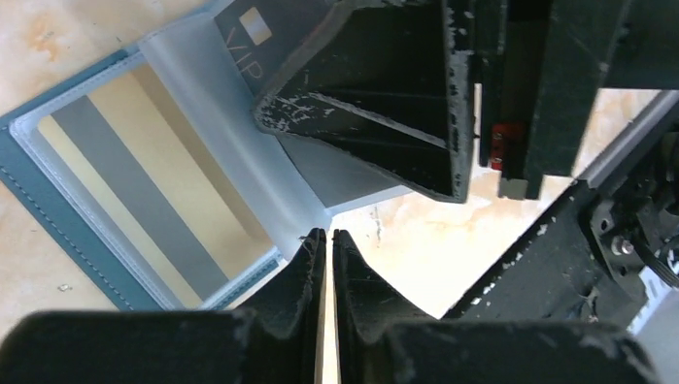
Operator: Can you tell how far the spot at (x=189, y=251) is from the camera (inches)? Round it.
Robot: Roughly 7 in
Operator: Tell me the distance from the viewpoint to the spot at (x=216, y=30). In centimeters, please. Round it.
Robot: Roughly 15 cm
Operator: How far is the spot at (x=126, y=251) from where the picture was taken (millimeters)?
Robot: Roughly 153 mm
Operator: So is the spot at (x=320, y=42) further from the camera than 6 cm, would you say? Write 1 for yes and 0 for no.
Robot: 1
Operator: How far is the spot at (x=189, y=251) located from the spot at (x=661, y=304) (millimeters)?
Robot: Roughly 345 mm
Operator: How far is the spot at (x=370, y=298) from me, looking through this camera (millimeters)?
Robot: Roughly 89 mm
